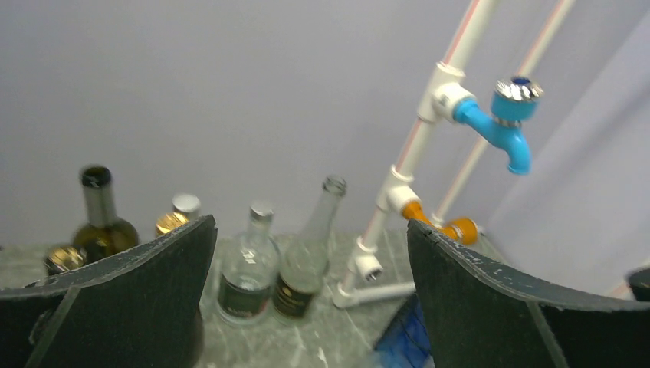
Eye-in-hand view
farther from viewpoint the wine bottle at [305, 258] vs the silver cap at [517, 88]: the wine bottle
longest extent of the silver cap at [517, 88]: 3.8 centimeters
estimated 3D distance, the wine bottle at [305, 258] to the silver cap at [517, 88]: 35.4 centimeters
